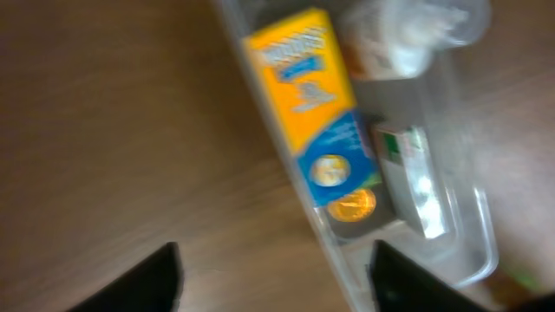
Looking at this photo, would you say the spot at 447,212 is nearer to the camera than the spot at 357,54? (Y/N)

N.

Which is nearer to the camera, would you say: the spot at 342,125 or the spot at 37,185?

spot at 342,125

farther from camera: the spot at 155,266 or the spot at 356,101?

spot at 356,101

The spot at 105,177 is how far from the camera? Measure in centimeters. Digits only.

29.9

What's the 3D distance the spot at 447,212 to the spot at 356,101? Measure in centimeters. Digits only.

18.4

How far apart are the spot at 105,177 and the spot at 342,125 in real space, point to point? Measure in centimeters. Digits only.

25.3

